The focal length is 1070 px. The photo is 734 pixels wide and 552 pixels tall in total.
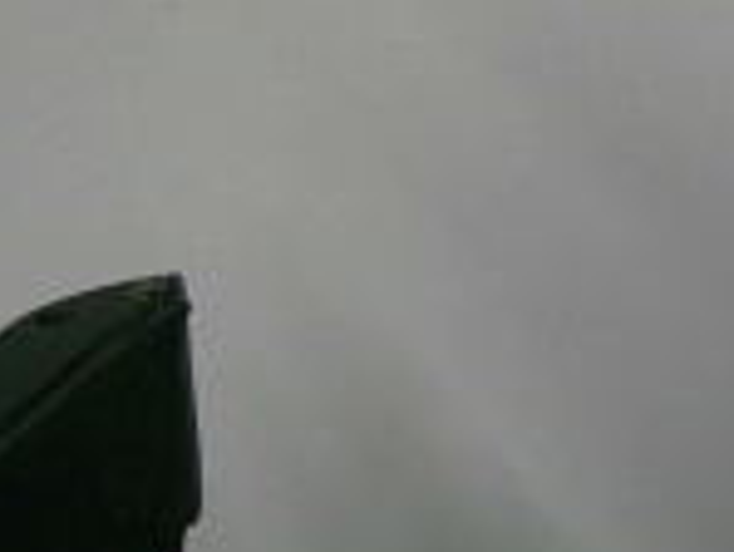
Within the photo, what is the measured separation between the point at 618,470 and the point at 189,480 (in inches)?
2.43

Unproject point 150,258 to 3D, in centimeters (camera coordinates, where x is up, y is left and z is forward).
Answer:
(0.3, 2.9, 16.2)

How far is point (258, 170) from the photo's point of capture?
0.166 m

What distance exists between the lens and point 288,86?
0.172 meters

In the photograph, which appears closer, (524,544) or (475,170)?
(524,544)

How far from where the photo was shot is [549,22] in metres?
0.168

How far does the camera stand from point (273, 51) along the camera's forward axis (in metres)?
0.176

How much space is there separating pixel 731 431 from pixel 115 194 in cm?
9.5

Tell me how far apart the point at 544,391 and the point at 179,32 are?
87mm

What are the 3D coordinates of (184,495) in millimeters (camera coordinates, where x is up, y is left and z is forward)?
(-17, 14, 90)

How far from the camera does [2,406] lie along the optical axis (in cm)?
7.3

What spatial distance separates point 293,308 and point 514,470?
0.039m

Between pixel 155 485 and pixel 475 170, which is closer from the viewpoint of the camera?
pixel 155 485

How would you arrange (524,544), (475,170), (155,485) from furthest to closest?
(475,170), (524,544), (155,485)

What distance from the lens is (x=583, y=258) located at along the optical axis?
0.484ft

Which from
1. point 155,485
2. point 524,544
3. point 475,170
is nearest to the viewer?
point 155,485

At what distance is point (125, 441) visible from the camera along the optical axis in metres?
0.082

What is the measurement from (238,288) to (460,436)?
0.127 feet

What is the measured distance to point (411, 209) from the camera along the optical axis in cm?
15.7

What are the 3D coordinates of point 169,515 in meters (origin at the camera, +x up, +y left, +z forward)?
(-0.018, 0.014, 0.088)

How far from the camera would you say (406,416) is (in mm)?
142

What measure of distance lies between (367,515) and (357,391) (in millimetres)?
17
